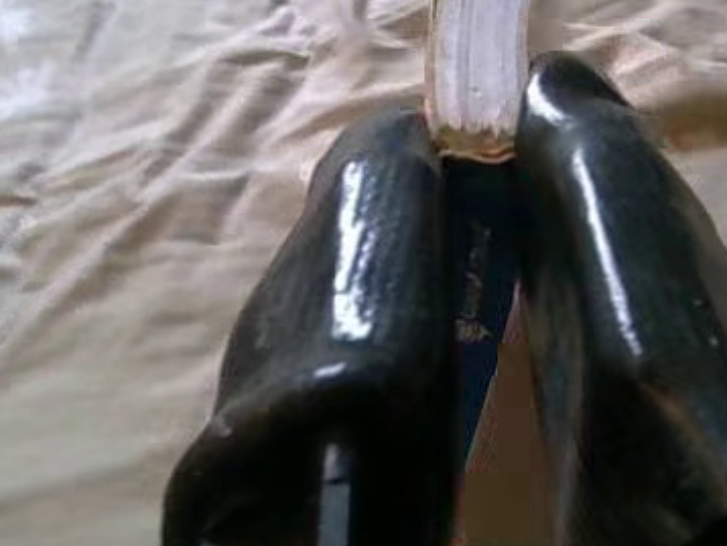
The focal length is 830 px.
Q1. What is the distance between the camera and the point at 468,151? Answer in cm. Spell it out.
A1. Eight centimetres.

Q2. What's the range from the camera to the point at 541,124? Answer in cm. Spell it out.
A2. Seven centimetres.

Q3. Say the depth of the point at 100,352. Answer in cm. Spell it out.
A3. Thirty-eight centimetres.

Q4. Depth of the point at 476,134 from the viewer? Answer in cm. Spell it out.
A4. Eight centimetres.

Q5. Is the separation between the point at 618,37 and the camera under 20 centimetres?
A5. No.

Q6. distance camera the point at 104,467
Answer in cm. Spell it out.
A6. Thirty-four centimetres.

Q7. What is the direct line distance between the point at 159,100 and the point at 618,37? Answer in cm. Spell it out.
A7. Twenty-seven centimetres.

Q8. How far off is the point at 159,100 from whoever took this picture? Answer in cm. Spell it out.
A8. Forty-nine centimetres.

